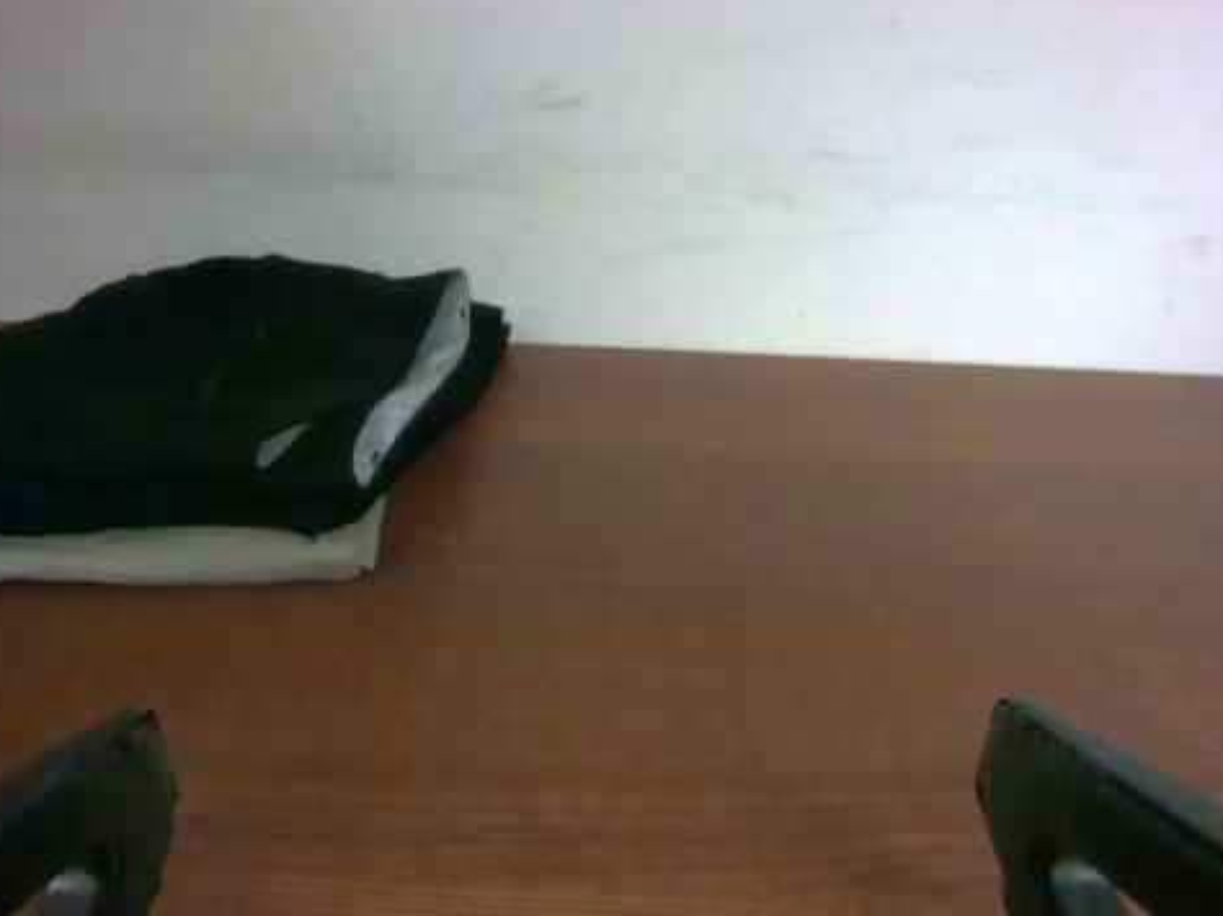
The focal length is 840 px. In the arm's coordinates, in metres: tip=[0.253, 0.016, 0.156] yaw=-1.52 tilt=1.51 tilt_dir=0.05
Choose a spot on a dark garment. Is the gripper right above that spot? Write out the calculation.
Dark garment: pixel (83, 424)
Spot straight below the gripper: below the picture
Gap right in the picture ≈ -0.222 m
Gap up in the picture ≈ 0.269 m
Picture right, in the arm's axes = (cos(yaw), sin(yaw)) = (cos(-1.52), sin(-1.52)) = (0.051, -0.999)
Picture up, in the arm's axes = (-sin(yaw), cos(yaw)) = (0.999, 0.051)
Move = gap right × picture right + gap up × picture up = -0.222 × (0.051, -0.999) + 0.269 × (0.999, 0.051) = (0.257, 0.235) m
Goal = tip + move = (0.253, 0.016) + (0.257, 0.235) = (0.510, 0.251) m
Length of the move = √(0.257² + 0.235²) = 0.348 m
Lined up (within 0.02 m)? 0.348 ≥ 0.02, so no
